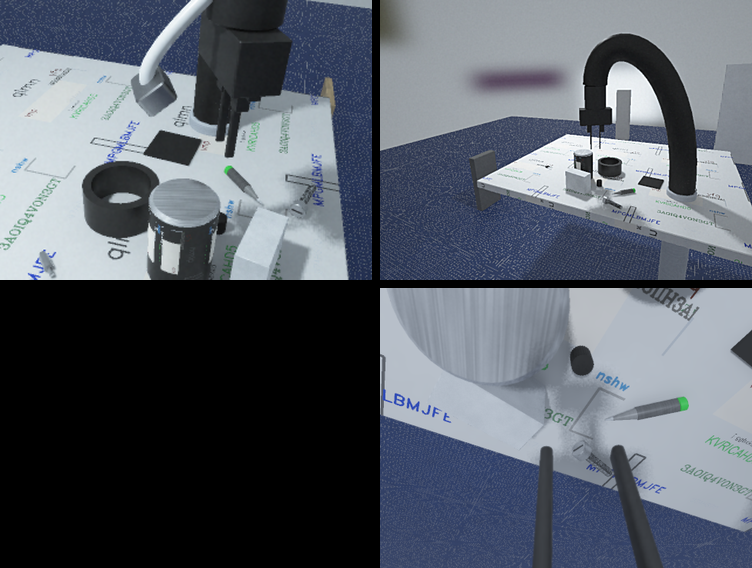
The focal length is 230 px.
Input: distance camera the cap at pixel column 581, row 361
Give it in cm.
Output: Around 19.9 centimeters
Input: Tell me: the marker at pixel column 653, row 410 or the can at pixel column 480, row 302, which is nearer the camera?
Output: The can
Input: Tell me the distance from the camera to the bolt at pixel column 585, row 454. Give it in cm.
Output: Around 27.5 centimeters
Input: Can you tell me which is farther away, the surface at column 687, row 288 or the surface at column 564, row 514?
Output: The surface at column 564, row 514
Input: In terms of distance from the camera, does the surface at column 521, row 469 exceed the surface at column 423, row 437?
Output: Yes
Input: Distance of the surface at column 559, row 477 from the lens (cm)?
Output: Around 162.3 centimeters
Input: What is the depth value of the surface at column 684, row 503 (cm)?
Output: Around 38.9 centimeters
Input: distance camera the surface at column 493, row 560
Give it in cm.
Output: Around 248.5 centimeters
